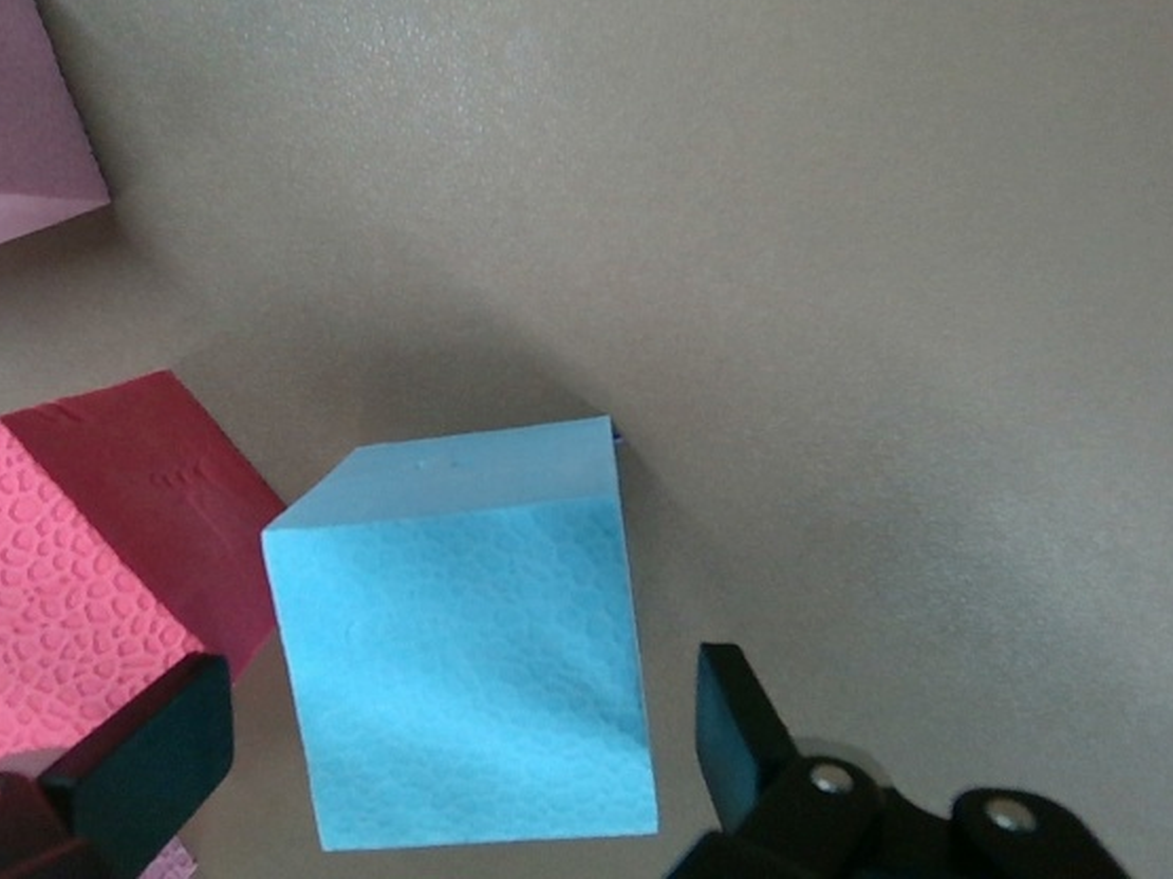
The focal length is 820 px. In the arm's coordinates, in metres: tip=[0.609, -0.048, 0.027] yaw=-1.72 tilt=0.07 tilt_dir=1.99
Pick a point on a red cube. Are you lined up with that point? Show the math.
Red cube: at (32, 582)
Where the gripper would land: (462, 690)
Gap right in the image ≈ -0.070 m
Gap up in the image ≈ 0.033 m
Image right, in the arm's axes = (cos(yaw), sin(yaw)) = (cos(-1.72), sin(-1.72)) = (-0.149, -0.989)
Image up, in the arm's axes = (-sin(yaw), cos(yaw)) = (0.989, -0.149)
Move = gap right × image right + gap up × image up = -0.070 × (-0.149, -0.989) + 0.033 × (0.989, -0.149) = (0.043, 0.064) m
New position = tip + move = (0.609, -0.048) + (0.043, 0.064) = (0.652, 0.016) m
Distance to move = √(0.043² + 0.064²) = 0.077 m
Lined up (within 0.02 m)? 0.077 ≥ 0.02, so no
